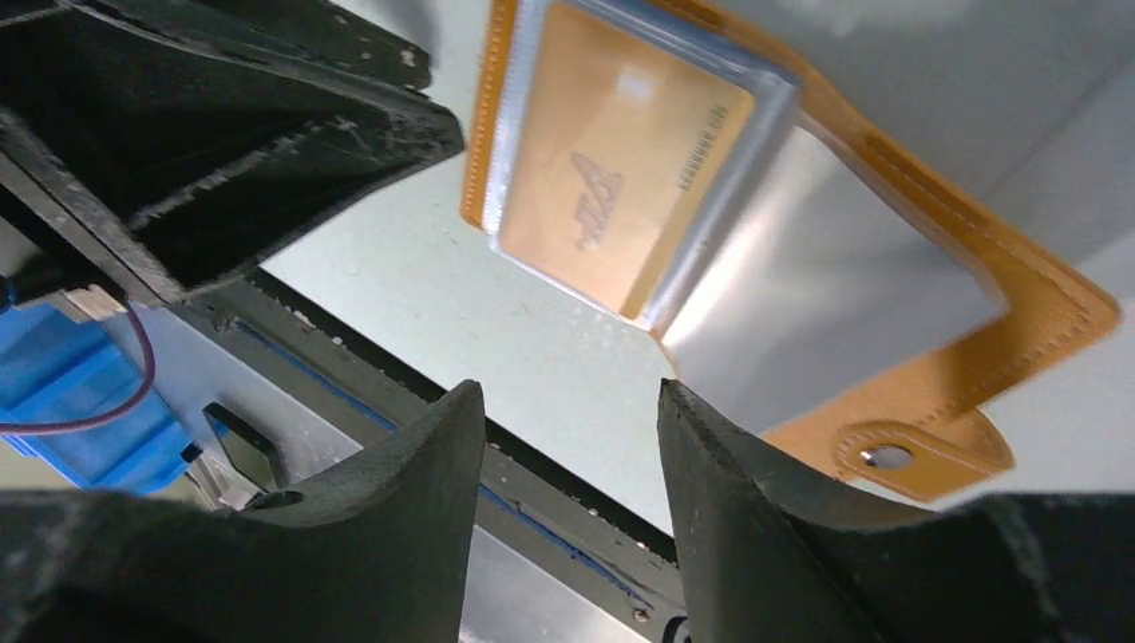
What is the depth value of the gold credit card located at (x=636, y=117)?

around 14.4 cm

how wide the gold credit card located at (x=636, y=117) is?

around 5.3 cm

